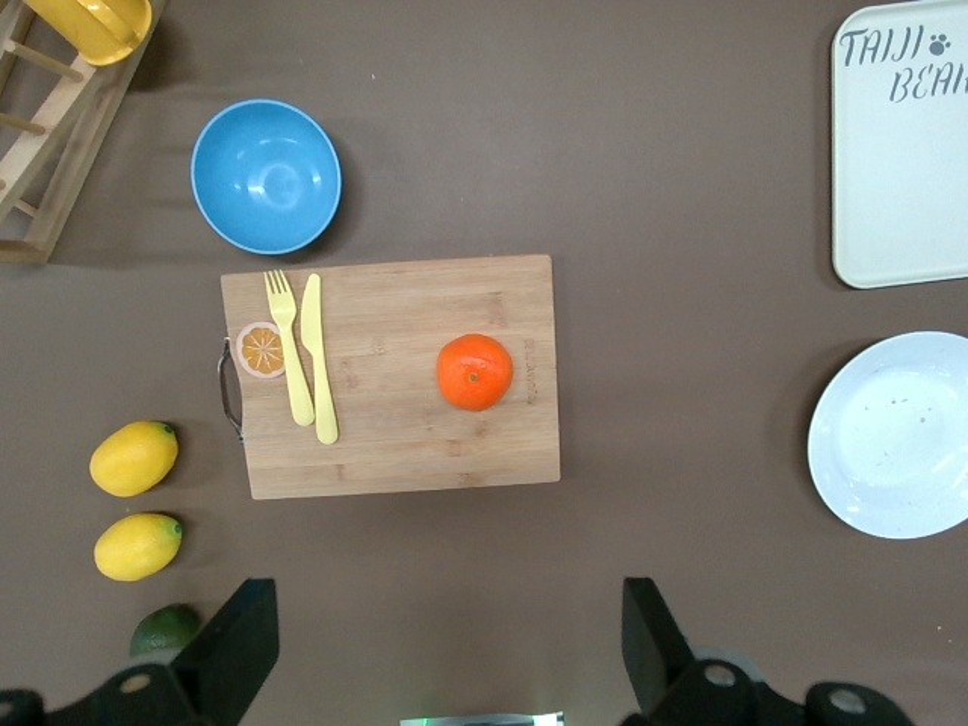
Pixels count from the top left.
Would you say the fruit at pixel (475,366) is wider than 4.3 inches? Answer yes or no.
No.
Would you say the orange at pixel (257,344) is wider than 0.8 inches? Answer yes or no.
Yes.
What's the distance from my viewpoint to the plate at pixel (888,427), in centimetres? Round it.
Its depth is about 63 centimetres.
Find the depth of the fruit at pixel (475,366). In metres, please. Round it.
Close to 0.54 metres.
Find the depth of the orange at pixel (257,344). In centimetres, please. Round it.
I'd say 59 centimetres.
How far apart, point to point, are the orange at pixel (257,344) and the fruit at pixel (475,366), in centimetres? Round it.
23 centimetres
